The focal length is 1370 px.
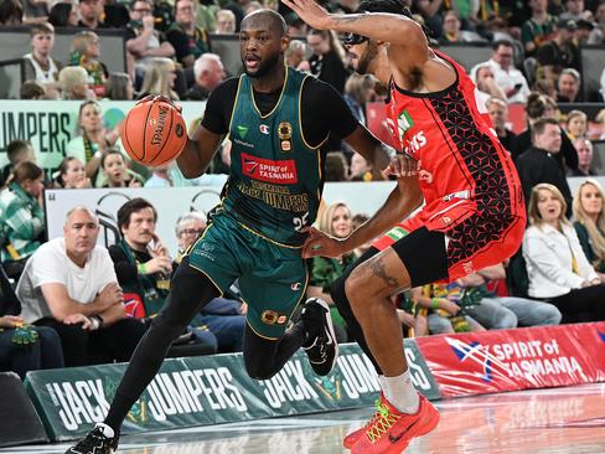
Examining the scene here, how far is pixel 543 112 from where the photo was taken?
52.4ft

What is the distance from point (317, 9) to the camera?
682cm

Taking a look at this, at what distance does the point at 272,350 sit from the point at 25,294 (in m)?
3.20

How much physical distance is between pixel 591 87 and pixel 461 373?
1002cm

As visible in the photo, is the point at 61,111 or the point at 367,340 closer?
the point at 367,340

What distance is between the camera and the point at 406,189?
7452mm

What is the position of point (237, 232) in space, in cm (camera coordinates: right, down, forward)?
(-36, 3, 752)

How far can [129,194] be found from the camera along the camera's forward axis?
37.8 ft

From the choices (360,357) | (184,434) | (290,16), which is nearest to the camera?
(184,434)

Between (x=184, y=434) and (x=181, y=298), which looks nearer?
(x=181, y=298)

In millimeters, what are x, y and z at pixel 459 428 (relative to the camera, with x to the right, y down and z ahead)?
(1007, 1294, 8840)

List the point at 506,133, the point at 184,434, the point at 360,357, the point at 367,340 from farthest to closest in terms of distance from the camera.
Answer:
the point at 506,133 → the point at 360,357 → the point at 184,434 → the point at 367,340

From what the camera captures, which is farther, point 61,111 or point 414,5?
point 414,5

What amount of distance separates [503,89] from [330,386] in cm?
866

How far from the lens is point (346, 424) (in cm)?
963

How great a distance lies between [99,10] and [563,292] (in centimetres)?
668

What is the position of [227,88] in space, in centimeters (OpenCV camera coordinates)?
(-42, -78, 772)

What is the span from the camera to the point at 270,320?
7.78m

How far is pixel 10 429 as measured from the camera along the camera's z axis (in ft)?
29.8

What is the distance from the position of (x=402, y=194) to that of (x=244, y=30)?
1233mm

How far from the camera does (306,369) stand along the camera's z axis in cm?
1095

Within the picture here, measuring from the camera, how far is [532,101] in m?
16.1

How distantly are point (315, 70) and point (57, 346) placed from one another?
7.44 metres
